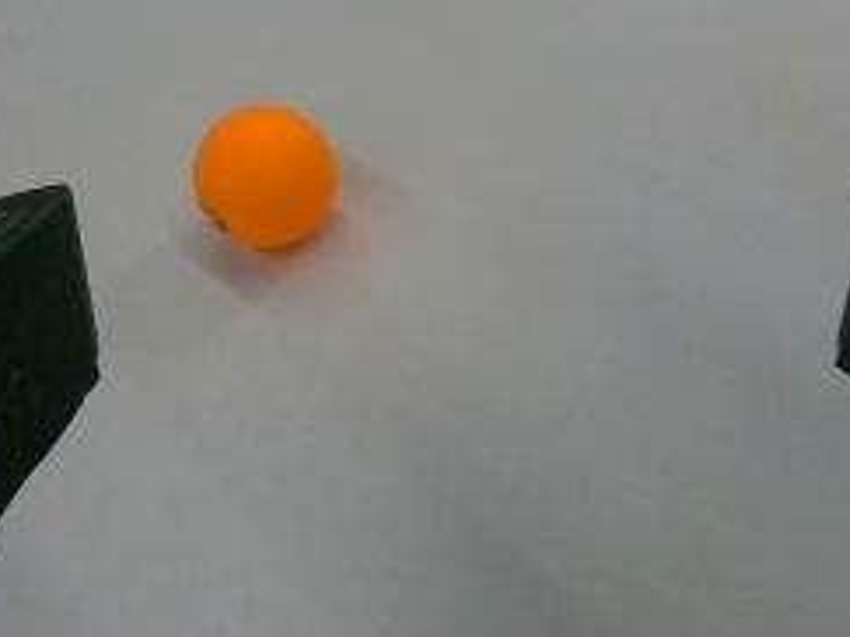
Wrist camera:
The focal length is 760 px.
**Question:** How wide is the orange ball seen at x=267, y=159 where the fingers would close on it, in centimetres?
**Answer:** Somewhere near 3.7 centimetres.

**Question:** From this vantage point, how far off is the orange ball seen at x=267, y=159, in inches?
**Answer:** Close to 7.9 inches.

